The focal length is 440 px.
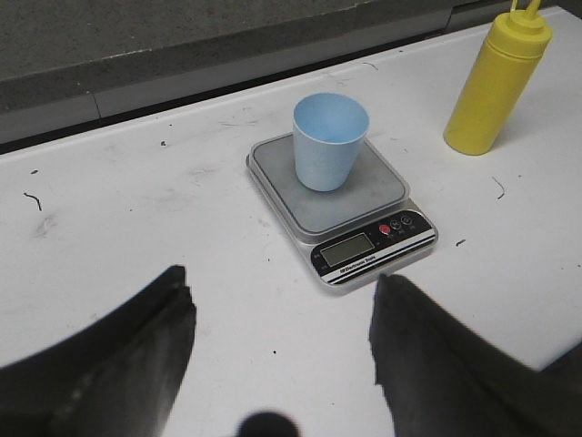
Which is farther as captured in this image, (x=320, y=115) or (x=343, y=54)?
(x=343, y=54)

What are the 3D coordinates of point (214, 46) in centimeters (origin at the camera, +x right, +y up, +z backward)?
(-9.7, 19.0, -56.2)

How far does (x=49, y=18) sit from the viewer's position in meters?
0.549

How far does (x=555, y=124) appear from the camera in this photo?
64.2 centimetres

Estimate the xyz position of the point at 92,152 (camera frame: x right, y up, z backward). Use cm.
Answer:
(-24.0, 5.5, -54.1)

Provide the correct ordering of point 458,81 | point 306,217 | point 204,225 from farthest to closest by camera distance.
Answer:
point 458,81
point 204,225
point 306,217

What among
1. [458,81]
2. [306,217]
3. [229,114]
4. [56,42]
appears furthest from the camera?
[458,81]

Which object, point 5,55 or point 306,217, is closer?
point 306,217

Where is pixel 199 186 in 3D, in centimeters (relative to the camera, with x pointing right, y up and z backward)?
(-10.7, 1.4, -51.9)

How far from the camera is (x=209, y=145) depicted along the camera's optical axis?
1.851 ft

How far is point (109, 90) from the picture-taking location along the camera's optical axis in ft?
1.787

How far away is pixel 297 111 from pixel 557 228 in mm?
332

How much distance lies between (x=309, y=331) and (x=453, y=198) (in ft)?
0.813

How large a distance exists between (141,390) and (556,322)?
1.515ft

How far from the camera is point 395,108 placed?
0.640 meters

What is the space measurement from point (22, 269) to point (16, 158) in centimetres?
15.7

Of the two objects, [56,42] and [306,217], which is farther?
[56,42]

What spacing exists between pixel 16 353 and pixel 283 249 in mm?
254

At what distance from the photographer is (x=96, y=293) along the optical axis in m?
0.424

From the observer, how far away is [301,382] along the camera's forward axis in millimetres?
384

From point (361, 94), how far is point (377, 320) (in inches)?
22.71

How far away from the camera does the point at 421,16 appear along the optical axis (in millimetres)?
728

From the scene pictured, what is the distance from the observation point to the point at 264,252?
46.6 centimetres
